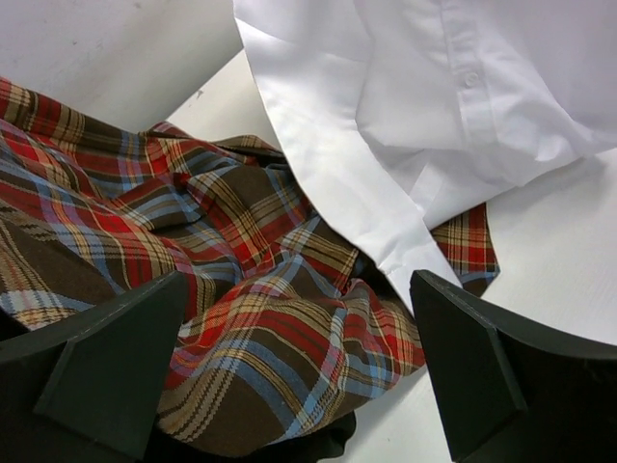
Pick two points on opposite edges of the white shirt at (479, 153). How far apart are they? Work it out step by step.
Real span ≈ 32.4 cm
Opposite edges: (286, 153), (594, 153)
Span in the image = 594 − 286 = 308 px
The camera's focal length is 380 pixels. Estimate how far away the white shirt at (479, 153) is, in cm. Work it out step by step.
Depth = focal length × real span ÷ span in the image = 380 × 32.4 ÷ 308 = 40.0 cm
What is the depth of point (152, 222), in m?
0.32
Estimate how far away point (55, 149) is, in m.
0.33
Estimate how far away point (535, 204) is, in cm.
44.8
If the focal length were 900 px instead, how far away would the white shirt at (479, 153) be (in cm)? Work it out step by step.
Depth = focal length × real span ÷ span in the image = 900 × 32.4 ÷ 308 = 94.7 cm
